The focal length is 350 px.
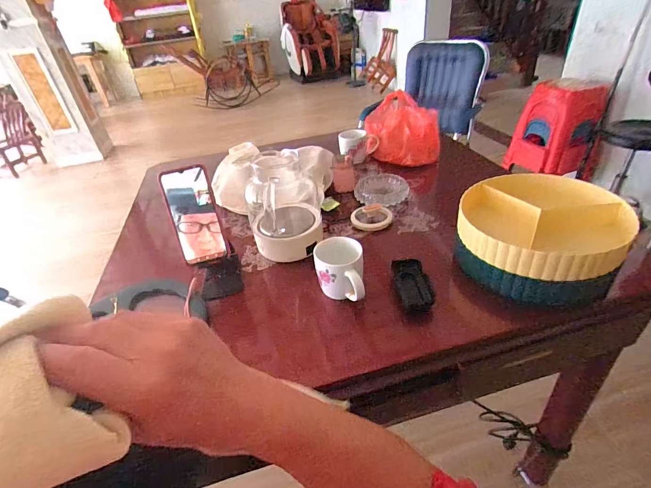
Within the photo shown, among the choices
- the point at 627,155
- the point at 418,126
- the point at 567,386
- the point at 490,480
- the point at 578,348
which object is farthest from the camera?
the point at 627,155

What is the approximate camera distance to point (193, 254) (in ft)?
1.941

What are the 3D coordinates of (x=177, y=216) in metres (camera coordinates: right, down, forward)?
(-0.246, -0.046, 0.578)

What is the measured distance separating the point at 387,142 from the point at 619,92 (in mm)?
1729

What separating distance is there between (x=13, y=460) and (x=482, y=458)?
123.8cm

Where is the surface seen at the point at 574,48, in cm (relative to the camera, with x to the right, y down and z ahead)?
(145.4, -114.7, 205.0)

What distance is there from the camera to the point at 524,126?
7.048ft

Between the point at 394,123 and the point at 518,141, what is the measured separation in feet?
5.417

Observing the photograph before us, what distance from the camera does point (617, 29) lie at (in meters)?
1.781

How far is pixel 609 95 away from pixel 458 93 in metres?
0.831

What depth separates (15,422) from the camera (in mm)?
152

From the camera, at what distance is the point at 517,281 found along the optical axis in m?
0.520

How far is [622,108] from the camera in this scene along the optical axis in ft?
6.108

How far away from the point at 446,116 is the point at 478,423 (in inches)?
57.58

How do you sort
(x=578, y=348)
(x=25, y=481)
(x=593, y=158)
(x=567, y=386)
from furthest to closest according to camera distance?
(x=593, y=158)
(x=567, y=386)
(x=578, y=348)
(x=25, y=481)

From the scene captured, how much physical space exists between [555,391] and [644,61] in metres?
1.886

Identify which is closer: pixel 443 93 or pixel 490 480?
pixel 490 480

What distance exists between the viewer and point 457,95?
177.4 centimetres

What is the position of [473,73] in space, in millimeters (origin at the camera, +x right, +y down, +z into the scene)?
(706, -818, 1677)

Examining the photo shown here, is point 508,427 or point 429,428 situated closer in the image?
point 508,427

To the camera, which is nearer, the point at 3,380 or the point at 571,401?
the point at 3,380

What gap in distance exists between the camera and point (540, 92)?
202.8 cm

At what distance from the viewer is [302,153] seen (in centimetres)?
85.9
